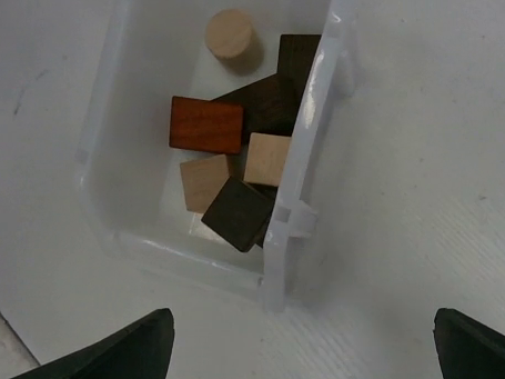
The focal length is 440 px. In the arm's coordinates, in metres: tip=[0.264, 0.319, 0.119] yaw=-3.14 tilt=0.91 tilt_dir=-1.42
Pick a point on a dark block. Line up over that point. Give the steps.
Dark block: pixel (240, 212)
Going straight down, the gripper lands at: (346, 288)
Gap right in the picture ≈ -0.048 m
Gap up in the picture ≈ 0.042 m
Picture right, in the arm's axes = (cos(yaw), sin(yaw)) = (cos(-3.14), sin(-3.14)) = (-1.000, -0.002)
Picture up, in the arm's axes = (-sin(yaw), cos(yaw)) = (0.002, -1.000)
Move = gap right × picture right + gap up × picture up = -0.048 × (-1.000, -0.002) + 0.042 × (0.002, -1.000) = (0.048, -0.042) m
Goal = tip + move = (0.264, 0.319) + (0.048, -0.042) = (0.312, 0.277) m
Length of the move = √(0.048² + (-0.042)²) = 0.064 m
Lined up before the move (within 0.02 m)? 0.064 ≥ 0.02, so no
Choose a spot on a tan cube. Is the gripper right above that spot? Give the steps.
Tan cube: pixel (268, 155)
Going straight down, the gripper lands at: (346, 288)
Gap right in the picture ≈ -0.043 m
Gap up in the picture ≈ 0.080 m
Picture right, in the arm's axes = (cos(yaw), sin(yaw)) = (cos(-3.14), sin(-3.14)) = (-1.000, -0.002)
Picture up, in the arm's axes = (-sin(yaw), cos(yaw)) = (0.002, -1.000)
Move = gap right × picture right + gap up × picture up = -0.043 × (-1.000, -0.002) + 0.080 × (0.002, -1.000) = (0.043, -0.080) m
Goal = tip + move = (0.264, 0.319) + (0.043, -0.080) = (0.307, 0.239) m
Length of the move = √(0.043² + (-0.080)²) = 0.091 m
Lined up (within 0.02 m)? 0.091 ≥ 0.02, so no
